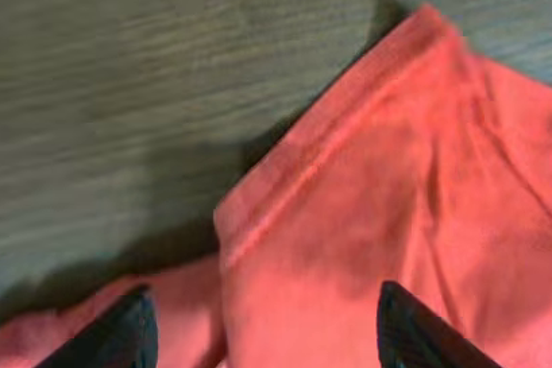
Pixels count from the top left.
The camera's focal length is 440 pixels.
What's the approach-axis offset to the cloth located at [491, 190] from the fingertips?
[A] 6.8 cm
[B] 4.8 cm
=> A
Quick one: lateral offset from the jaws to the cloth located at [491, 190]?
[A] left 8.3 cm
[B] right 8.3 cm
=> B
